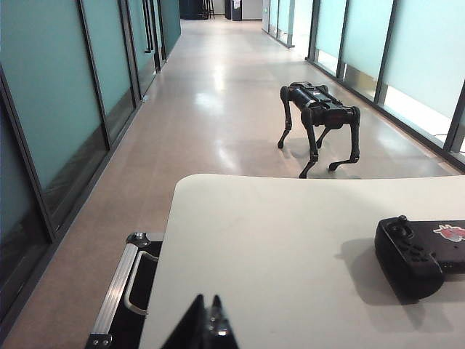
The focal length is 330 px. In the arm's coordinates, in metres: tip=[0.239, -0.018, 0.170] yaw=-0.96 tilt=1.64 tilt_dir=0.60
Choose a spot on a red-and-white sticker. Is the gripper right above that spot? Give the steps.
Red-and-white sticker: pixel (451, 233)
Where the gripper would land: below the image
Gap right in the image ≈ 0.272 m
Gap up in the image ≈ 0.283 m
Image right, in the arm's axes = (cos(yaw), sin(yaw)) = (cos(-0.96), sin(-0.96)) = (0.574, -0.819)
Image up, in the arm's axes = (-sin(yaw), cos(yaw)) = (0.819, 0.574)
Move = gap right * image right + gap up * image up = 0.272 * (0.574, -0.819) + 0.283 * (0.819, 0.574) = (0.388, -0.060) m
Goal = tip + move = (0.239, -0.018) + (0.388, -0.060) = (0.627, -0.078) m
Distance to move = sqrt(0.388^2 + (-0.060)^2) = 0.393 m
Lined up (within 0.02 m)? 0.393 >= 0.02, so no
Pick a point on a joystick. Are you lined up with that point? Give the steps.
Joystick: pixel (417, 252)
Where the gripper would land: below the image
Gap right in the image ≈ 0.202 m
Gap up in the image ≈ 0.229 m
Image right, in the arm's axes = (cos(yaw), sin(yaw)) = (cos(-0.96), sin(-0.96)) = (0.574, -0.819)
Image up, in the arm's axes = (-sin(yaw), cos(yaw)) = (0.819, 0.574)
Move = gap right * image right + gap up * image up = 0.202 * (0.574, -0.819) + 0.229 * (0.819, 0.574) = (0.303, -0.034) m
Goal = tip + move = (0.239, -0.018) + (0.303, -0.034) = (0.542, -0.052) m
Distance to move = sqrt(0.303^2 + (-0.034)^2) = 0.305 m
Lined up (within 0.02 m)? 0.305 >= 0.02, so no
